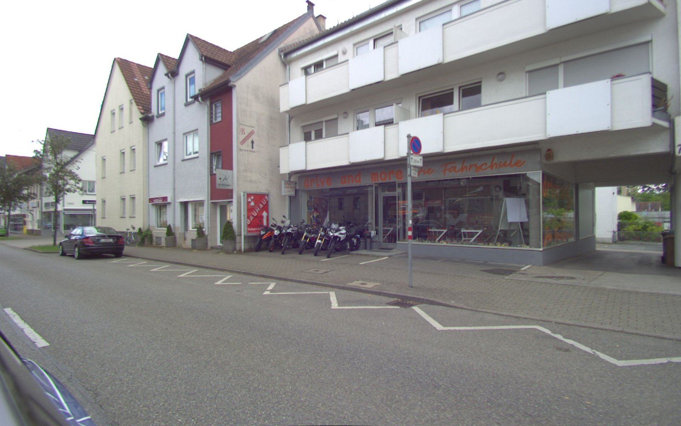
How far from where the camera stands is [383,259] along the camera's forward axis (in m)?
12.0

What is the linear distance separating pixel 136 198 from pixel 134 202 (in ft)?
3.20

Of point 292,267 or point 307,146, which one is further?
point 307,146

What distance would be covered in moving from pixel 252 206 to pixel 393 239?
6.56 metres

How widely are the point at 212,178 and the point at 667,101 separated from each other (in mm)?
16150

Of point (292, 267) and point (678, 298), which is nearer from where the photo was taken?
point (678, 298)

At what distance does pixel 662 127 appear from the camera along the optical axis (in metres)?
8.54

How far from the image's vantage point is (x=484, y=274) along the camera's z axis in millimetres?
8901

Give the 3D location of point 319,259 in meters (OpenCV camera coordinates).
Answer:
(-0.54, 1.64, 12.43)

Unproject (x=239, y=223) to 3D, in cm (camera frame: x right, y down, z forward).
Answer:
(-417, 50, 1549)

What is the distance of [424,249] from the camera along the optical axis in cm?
1259

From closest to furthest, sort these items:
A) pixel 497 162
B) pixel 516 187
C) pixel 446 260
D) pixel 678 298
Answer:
pixel 678 298 < pixel 497 162 < pixel 446 260 < pixel 516 187

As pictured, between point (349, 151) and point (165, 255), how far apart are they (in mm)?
9882

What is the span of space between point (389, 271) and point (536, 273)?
361 cm

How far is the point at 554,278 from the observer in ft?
26.6

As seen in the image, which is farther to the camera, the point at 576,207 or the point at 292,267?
the point at 576,207

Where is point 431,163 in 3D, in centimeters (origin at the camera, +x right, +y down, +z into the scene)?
(336, -164, 1233)

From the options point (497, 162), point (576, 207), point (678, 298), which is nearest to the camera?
point (678, 298)

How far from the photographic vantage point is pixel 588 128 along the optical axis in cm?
850

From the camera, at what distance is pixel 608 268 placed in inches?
376

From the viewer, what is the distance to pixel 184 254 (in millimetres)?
16416

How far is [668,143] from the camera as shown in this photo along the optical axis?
8.49 meters

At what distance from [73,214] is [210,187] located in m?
26.8
